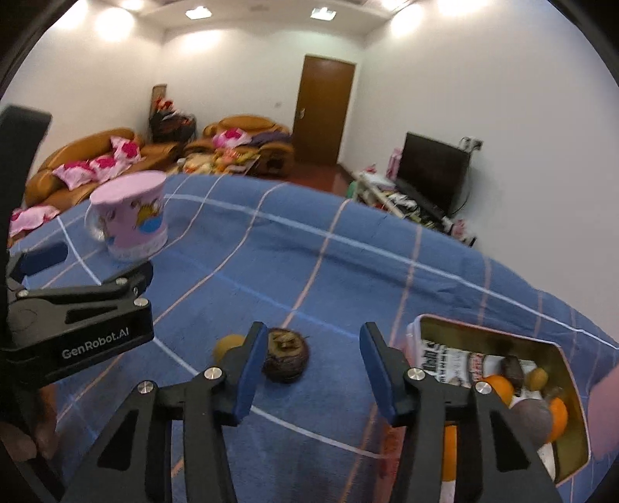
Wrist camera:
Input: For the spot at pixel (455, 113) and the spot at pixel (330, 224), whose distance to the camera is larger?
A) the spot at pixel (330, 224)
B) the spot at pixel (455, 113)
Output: B)
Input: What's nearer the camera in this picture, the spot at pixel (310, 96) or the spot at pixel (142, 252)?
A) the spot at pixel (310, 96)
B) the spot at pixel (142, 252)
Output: B)
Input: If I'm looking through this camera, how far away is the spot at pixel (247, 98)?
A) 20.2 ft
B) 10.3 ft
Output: B)
